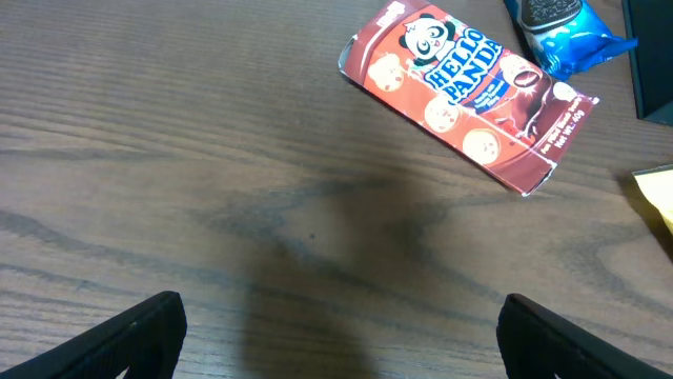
What's the image-vertical offset of the blue Oreo packet at (573, 42) from the gripper's line in the wrist camera?
A) up 62 millimetres
B) down 62 millimetres
A) up 62 millimetres

If the jaws kept going straight ahead, would they pass within 42 millimetres of the Hello Panda box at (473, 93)?
A) Yes
B) No
B) No

How far is the small yellow packet at (655, 179) laterally from where the fingertips are?
A) left 196 millimetres
B) right 196 millimetres
B) right 196 millimetres

how far forward along the gripper's axis is the small yellow packet at (655, 179) relative to the finger tips
A) 80 millimetres
B) 121 millimetres
B) 121 millimetres

Is the blue Oreo packet at (573, 42) left or right of the robot hand?
A) left
B) right
B) right

